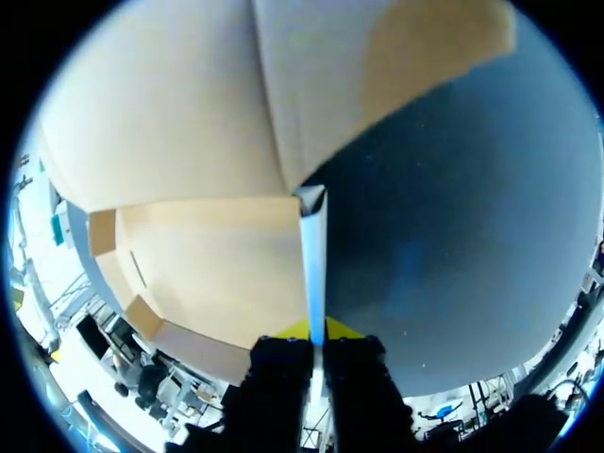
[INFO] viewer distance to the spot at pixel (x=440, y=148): 8.3 cm
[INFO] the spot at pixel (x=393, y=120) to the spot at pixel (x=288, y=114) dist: 5.3 cm
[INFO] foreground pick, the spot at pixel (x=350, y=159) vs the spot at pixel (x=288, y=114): The spot at pixel (x=288, y=114)
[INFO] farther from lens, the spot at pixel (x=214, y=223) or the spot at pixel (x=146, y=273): The spot at pixel (x=146, y=273)
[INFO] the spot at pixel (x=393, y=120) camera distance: 8.3 cm
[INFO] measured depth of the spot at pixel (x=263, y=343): 7.2 cm
